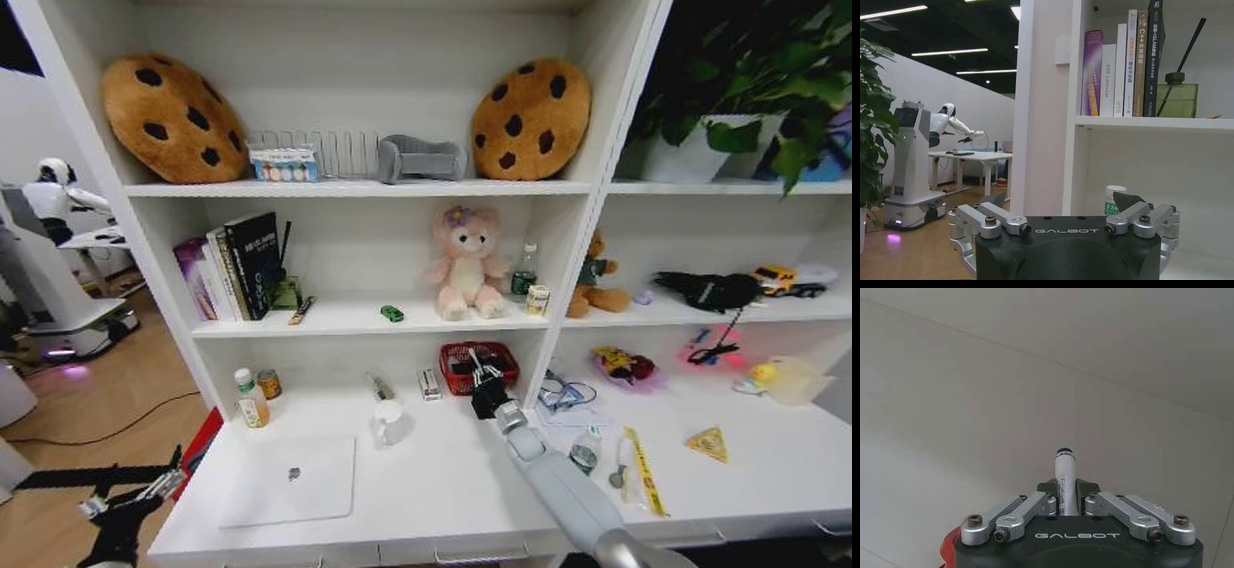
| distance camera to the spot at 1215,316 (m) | 0.204 |
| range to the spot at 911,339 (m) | 0.460 |
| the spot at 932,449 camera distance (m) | 0.426 |
